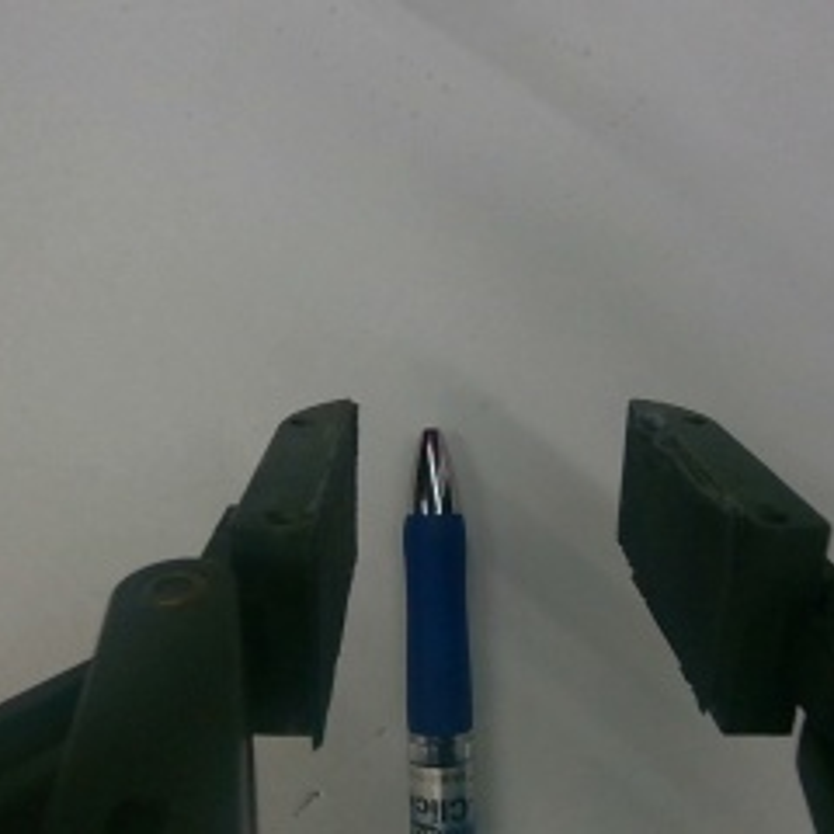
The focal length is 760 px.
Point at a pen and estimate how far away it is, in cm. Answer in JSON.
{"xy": [443, 721], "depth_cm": 13.3}
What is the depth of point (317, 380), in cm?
15.1
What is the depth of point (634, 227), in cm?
14.9
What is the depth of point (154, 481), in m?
0.151
